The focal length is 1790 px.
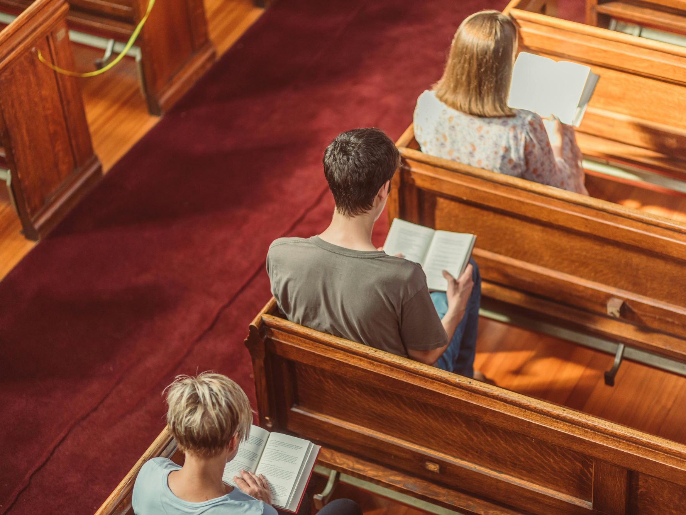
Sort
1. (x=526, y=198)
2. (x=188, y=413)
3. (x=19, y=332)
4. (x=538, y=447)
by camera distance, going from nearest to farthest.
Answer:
1. (x=188, y=413)
2. (x=538, y=447)
3. (x=526, y=198)
4. (x=19, y=332)

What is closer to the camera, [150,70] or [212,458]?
[212,458]

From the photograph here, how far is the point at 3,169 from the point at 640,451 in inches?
163

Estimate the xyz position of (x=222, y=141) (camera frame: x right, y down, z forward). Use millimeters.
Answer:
(-600, -577, 8925)

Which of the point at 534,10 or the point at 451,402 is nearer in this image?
the point at 451,402

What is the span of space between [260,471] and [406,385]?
0.46m

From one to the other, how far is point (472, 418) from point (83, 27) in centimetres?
485

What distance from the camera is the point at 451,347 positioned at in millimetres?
5736

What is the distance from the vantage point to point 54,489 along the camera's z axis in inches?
243

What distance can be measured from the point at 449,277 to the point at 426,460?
64cm

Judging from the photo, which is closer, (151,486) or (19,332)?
(151,486)

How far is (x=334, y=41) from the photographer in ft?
33.4

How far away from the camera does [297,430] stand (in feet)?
18.6

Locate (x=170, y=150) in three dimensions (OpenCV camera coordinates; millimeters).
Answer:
(-856, -527, 8841)

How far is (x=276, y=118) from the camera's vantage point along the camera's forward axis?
9174 millimetres

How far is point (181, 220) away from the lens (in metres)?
8.11

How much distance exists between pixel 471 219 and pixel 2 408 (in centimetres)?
191

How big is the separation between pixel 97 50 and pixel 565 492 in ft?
18.4

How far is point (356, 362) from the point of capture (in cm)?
486

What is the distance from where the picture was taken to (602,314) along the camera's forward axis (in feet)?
20.6

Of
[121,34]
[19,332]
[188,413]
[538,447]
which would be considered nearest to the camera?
[188,413]

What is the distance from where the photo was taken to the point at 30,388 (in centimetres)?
678

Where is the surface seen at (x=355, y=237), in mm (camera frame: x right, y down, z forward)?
(33, -51, 4578)
